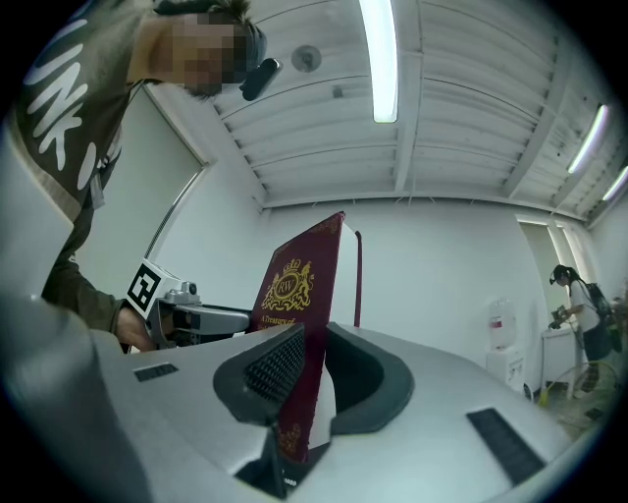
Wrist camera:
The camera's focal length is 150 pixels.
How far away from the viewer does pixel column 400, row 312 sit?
118.9 centimetres
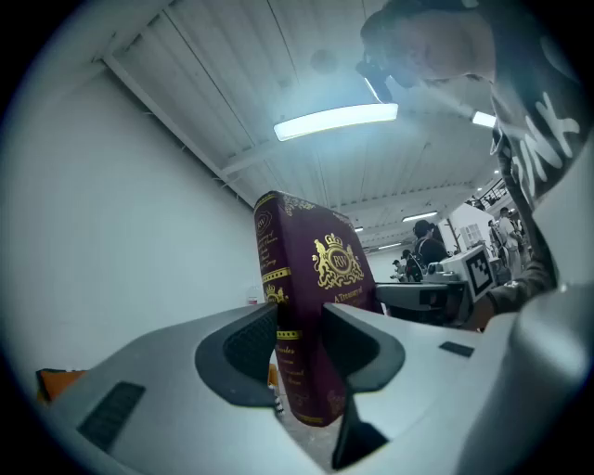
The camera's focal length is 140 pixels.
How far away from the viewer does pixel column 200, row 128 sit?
108.7 centimetres
